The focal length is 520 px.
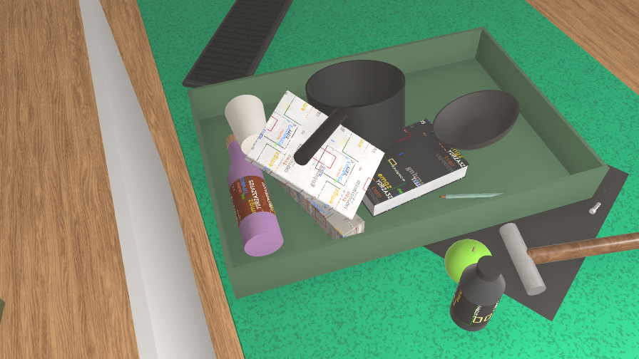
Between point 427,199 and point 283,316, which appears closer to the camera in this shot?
point 283,316

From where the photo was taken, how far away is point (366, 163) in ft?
2.673

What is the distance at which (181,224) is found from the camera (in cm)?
177.8

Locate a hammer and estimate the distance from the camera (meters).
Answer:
(558, 253), 0.776 meters

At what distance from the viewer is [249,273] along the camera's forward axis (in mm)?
727

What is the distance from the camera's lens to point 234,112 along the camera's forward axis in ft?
2.911

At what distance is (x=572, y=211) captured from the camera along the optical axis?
853 mm

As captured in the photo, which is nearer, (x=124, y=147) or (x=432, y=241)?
(x=432, y=241)

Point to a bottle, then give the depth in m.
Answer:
(478, 294), 0.657 m

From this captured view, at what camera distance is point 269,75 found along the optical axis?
0.982 meters

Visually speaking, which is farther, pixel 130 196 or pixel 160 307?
pixel 130 196

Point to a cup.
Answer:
(246, 120)

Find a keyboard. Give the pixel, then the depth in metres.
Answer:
(238, 42), 1.143 metres

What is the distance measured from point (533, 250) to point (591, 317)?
0.117 meters

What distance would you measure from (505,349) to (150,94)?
6.171ft

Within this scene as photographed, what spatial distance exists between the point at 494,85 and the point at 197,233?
109.7 cm

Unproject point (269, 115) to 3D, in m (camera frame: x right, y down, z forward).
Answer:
(-0.097, -0.123, 1.012)

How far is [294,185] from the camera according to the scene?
0.770 metres

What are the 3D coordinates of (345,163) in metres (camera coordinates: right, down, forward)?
(0.040, -0.025, 0.803)

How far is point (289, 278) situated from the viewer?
77.0 cm

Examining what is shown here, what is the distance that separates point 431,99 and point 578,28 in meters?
1.798
